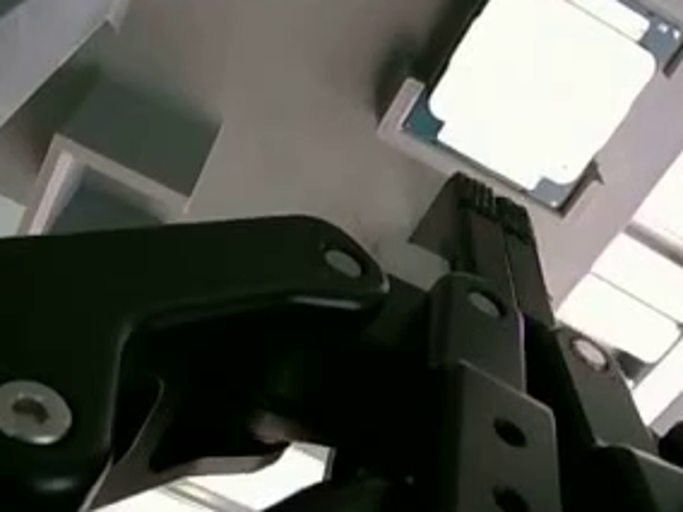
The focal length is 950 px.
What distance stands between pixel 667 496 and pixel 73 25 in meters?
0.152

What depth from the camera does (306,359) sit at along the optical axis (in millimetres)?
114

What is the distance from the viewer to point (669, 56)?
22.4cm

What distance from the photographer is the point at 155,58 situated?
0.243 meters

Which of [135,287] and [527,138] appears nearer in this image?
[135,287]

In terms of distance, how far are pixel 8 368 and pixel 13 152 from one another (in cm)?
19.3

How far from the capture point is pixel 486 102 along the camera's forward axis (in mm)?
228

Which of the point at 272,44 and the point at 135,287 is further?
the point at 272,44

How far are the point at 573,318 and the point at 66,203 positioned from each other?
147mm

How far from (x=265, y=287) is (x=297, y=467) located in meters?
0.227

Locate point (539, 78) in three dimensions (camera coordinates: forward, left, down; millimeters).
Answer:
(224, -47, -42)

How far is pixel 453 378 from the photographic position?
0.100 m

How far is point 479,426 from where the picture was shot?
9.3 cm

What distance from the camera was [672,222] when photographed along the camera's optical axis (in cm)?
26.5

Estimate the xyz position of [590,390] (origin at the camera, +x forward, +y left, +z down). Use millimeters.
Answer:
(120, -32, 17)

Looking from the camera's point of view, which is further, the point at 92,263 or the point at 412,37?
the point at 412,37

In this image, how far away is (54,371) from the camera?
0.082 meters

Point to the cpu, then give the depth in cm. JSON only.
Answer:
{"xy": [547, 73], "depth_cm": 22.3}
